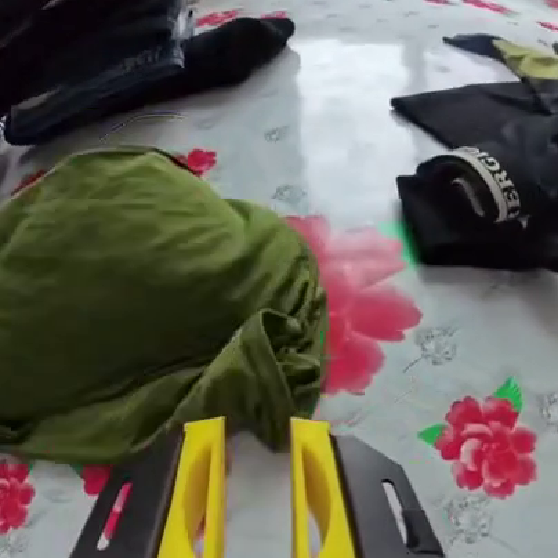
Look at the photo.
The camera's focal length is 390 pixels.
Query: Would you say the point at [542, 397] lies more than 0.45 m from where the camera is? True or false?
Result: False.
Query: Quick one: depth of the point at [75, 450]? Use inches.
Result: ~13.5 in.
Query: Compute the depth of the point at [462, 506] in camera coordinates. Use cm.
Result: ~27.5 cm.
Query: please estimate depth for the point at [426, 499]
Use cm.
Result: ~28.4 cm.
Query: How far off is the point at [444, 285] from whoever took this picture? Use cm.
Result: ~42.3 cm.
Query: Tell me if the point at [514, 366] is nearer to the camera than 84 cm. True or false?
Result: True.
